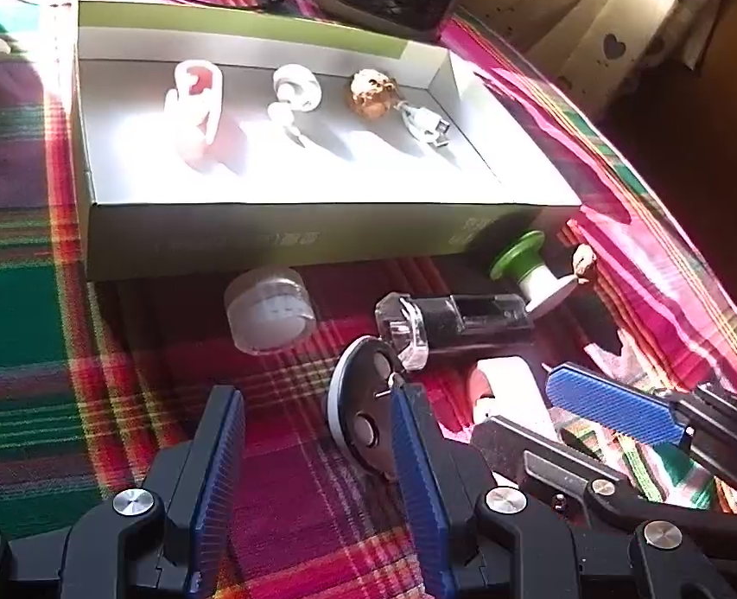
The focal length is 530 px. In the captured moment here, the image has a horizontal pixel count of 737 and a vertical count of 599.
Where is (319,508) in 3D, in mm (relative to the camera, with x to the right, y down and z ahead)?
(-14, 63, 151)

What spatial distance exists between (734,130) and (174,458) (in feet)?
3.726

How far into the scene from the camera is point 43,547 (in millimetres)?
67

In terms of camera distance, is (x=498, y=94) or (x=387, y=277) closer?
(x=387, y=277)

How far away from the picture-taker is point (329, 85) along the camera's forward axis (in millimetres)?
296

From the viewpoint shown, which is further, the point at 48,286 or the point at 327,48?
the point at 327,48

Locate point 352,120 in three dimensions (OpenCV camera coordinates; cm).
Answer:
(-0.8, -9.8, 28.1)

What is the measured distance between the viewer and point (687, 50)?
860mm

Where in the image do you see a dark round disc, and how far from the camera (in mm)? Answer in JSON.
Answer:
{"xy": [360, 398], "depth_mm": 155}

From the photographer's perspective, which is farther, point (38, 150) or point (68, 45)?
point (68, 45)

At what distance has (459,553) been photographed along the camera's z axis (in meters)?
0.074

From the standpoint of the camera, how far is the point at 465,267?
9.90 inches

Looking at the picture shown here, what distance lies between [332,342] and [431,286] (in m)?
0.061

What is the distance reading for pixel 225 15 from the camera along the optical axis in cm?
23.9

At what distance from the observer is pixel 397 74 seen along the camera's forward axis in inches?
12.88

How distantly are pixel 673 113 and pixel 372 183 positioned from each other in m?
0.979

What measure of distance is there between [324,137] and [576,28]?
0.818 m

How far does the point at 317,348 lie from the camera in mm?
187
